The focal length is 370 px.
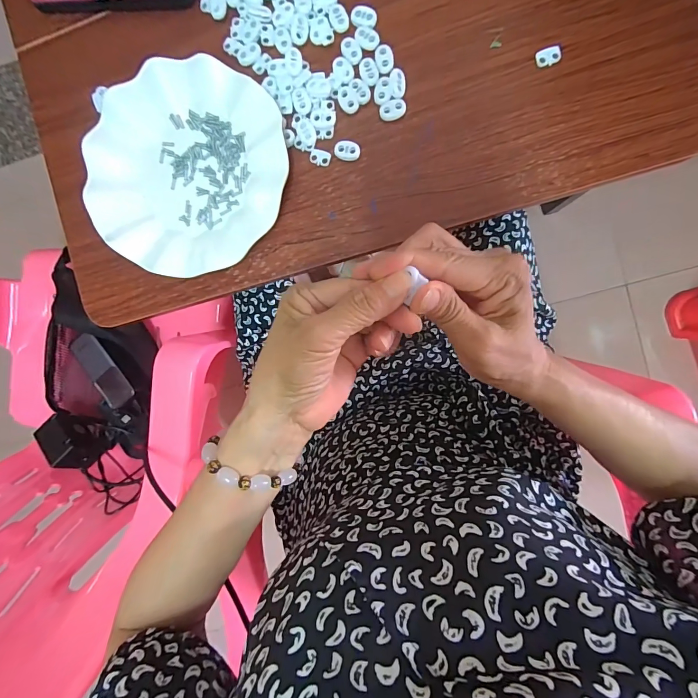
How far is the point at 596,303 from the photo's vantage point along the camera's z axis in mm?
828

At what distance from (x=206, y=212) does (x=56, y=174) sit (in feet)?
0.55

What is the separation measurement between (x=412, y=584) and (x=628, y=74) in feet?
1.35

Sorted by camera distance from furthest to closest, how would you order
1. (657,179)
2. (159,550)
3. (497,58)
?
(657,179) → (497,58) → (159,550)

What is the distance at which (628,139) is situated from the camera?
302 millimetres

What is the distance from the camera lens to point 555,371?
252mm

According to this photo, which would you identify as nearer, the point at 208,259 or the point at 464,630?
the point at 464,630

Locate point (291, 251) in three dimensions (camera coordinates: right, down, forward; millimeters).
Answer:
(-54, -91, 341)

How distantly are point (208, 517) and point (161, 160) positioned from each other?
31.7cm

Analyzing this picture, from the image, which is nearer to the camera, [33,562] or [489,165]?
[489,165]

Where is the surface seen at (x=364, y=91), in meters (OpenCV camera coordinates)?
(0.014, -0.225, 0.318)

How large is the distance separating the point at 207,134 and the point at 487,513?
382 mm

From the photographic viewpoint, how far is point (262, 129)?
319 millimetres

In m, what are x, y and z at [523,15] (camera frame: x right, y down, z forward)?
(0.145, -0.277, 0.302)

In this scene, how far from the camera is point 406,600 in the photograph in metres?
0.19

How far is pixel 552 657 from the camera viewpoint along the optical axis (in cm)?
16.3

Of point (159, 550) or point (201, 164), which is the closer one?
point (159, 550)

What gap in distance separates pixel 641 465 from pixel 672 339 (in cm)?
71.1

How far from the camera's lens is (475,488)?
0.785ft

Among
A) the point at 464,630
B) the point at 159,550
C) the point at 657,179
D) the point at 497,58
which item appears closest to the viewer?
the point at 464,630

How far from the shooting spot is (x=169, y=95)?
1.089 feet

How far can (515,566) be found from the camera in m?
0.19

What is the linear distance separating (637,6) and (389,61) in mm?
201
